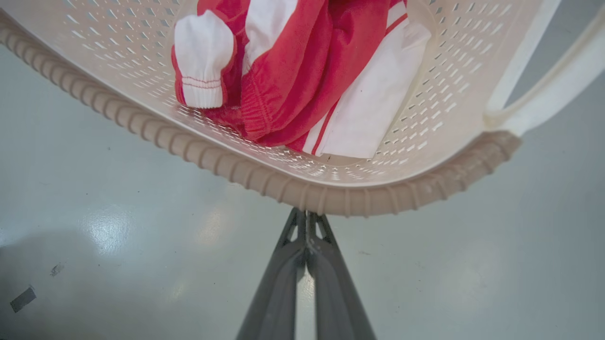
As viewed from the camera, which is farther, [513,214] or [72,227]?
[72,227]

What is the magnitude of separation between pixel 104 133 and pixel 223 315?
269 mm

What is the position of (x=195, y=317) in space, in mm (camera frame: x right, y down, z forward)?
(-124, 151, 268)

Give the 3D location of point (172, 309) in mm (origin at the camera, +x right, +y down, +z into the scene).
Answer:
(-153, 145, 272)

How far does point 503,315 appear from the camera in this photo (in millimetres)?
219

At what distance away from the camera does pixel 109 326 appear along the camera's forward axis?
0.285m

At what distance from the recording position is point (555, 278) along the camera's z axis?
21.4cm

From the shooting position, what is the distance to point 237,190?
263 millimetres

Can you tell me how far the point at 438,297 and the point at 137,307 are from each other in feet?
1.119

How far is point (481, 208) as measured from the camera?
8.84 inches

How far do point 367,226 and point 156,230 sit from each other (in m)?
0.243

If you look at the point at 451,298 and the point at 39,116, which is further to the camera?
the point at 39,116

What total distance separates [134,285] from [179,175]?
5.81 inches

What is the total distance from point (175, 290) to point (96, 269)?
114 mm

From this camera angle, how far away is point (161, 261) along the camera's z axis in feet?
0.902

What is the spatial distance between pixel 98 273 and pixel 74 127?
0.630 feet

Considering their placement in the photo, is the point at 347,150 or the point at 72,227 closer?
the point at 347,150

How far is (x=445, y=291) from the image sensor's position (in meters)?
0.228

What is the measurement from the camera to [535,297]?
0.216 metres

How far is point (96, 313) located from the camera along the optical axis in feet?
0.947

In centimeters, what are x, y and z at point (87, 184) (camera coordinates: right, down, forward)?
(-27.5, -0.3, 29.2)
